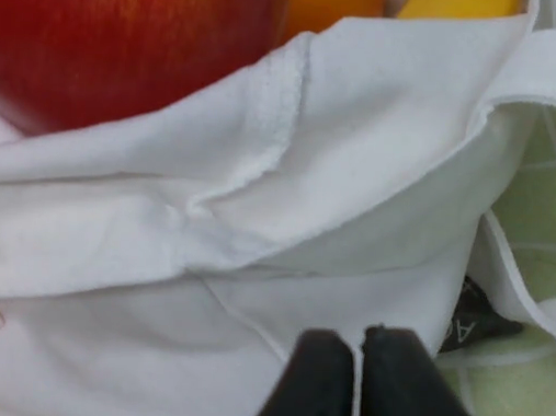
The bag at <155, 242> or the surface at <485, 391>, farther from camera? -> The surface at <485, 391>
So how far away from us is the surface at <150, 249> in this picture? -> 21.1 cm
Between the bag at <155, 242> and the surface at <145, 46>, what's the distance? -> 4.1 cm
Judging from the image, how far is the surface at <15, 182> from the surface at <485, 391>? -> 14.0 cm
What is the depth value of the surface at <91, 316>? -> 22.6 cm
